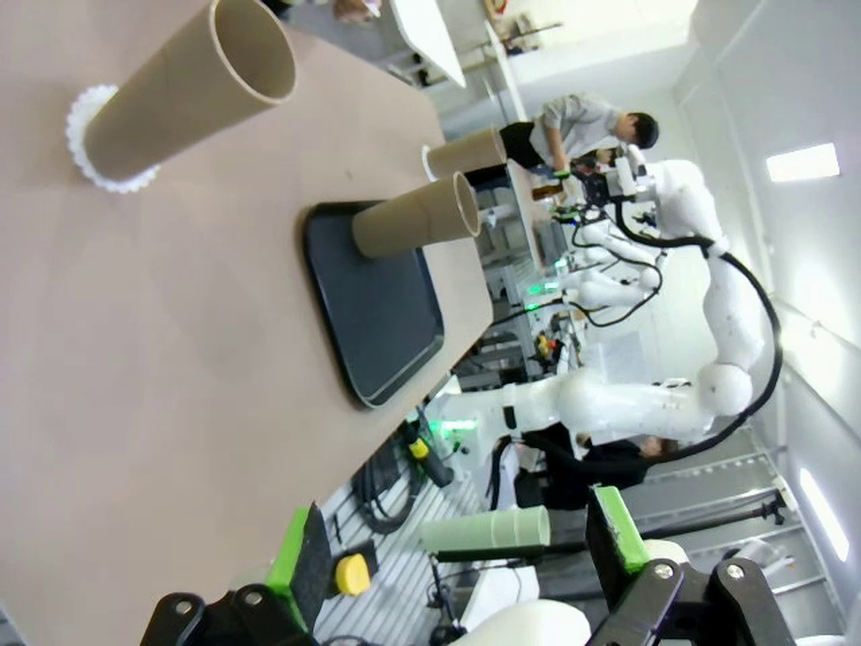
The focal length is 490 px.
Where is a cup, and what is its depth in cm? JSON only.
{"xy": [437, 211], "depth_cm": 59.4}
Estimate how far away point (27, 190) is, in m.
0.241
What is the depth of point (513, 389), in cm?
111.2
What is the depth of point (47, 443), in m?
0.234
